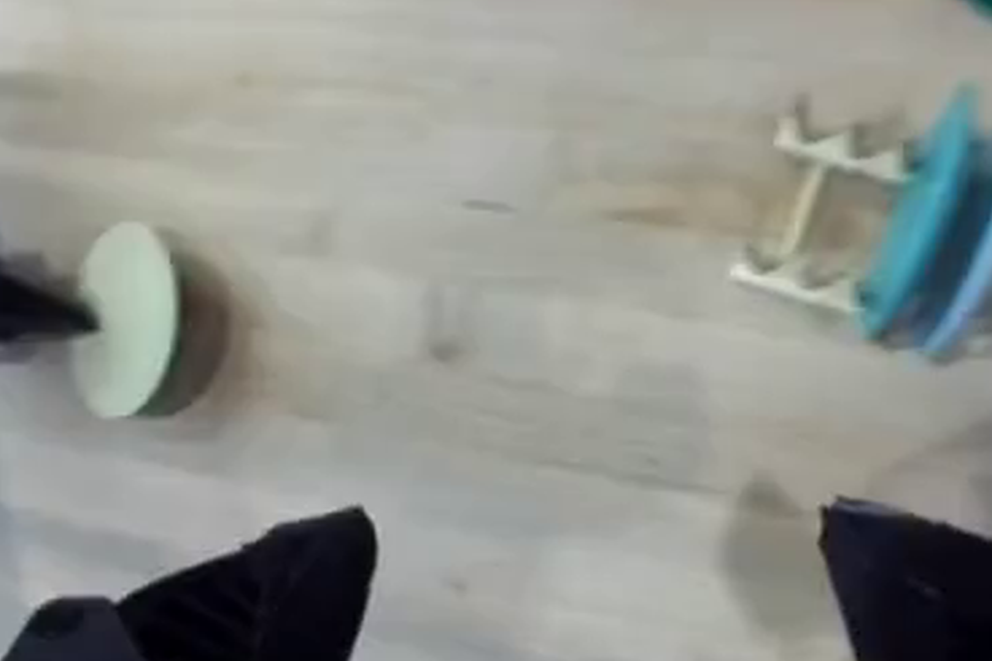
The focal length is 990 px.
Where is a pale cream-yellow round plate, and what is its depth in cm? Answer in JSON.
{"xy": [122, 360], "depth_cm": 58.6}
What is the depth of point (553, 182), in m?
0.536
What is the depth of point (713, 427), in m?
0.510
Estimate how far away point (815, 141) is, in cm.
50.1
